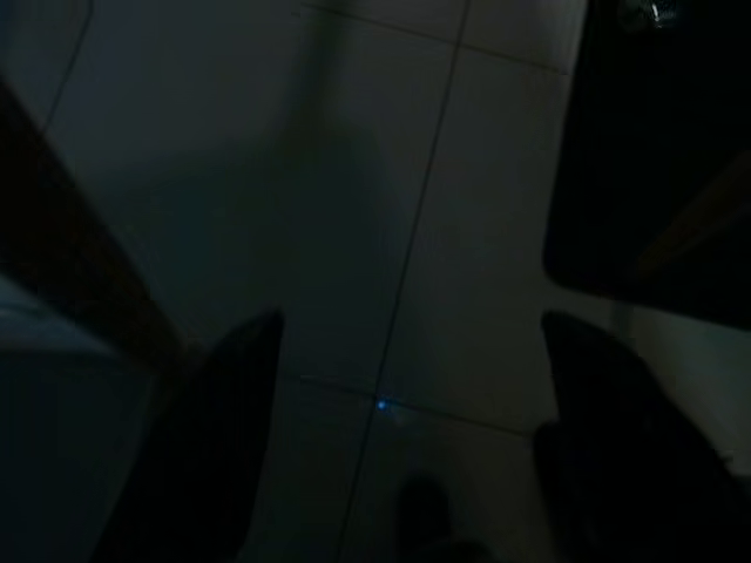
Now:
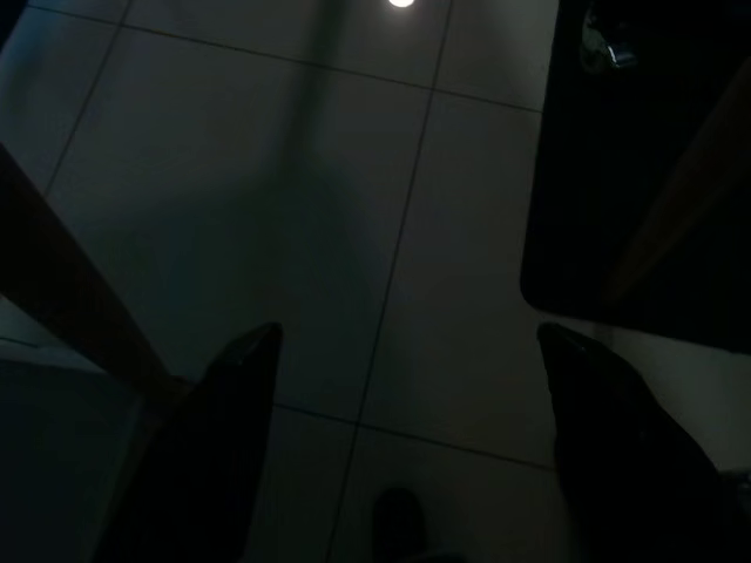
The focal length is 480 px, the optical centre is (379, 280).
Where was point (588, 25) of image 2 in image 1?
out of view
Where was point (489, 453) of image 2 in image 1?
[506, 428]
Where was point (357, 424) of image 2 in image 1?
[373, 396]
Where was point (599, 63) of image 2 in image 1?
[638, 22]
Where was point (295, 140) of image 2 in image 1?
[310, 96]
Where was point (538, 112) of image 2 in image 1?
[568, 74]
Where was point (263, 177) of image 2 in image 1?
[276, 136]
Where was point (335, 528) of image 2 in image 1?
[350, 499]
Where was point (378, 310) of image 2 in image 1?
[396, 280]
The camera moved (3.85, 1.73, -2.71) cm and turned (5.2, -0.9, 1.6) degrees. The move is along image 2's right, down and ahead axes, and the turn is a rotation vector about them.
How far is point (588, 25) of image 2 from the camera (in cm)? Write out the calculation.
Same point in image 1: out of view, so can't triangulate
Depth ~ 76.3 cm
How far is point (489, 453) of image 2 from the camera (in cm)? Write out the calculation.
Same point in image 1: (506, 428)
Lens distortion: small
Corrected for the turn = (506, 428) rotated by (-5.2, 0.9, -1.6) degrees = (523, 474)
Disparity in x = 523 - 489 = 34 px
Pixels from centre = 523 - 379 = 144 px
Depth = (focal length * move right - pixels from centre * move ahead) / disparity = (480 * 3.85 - 144 * (-2.71)) / 34 = (1848 - (-390.24)) / 34 = 2238.24 / 34 = 65.8 cm
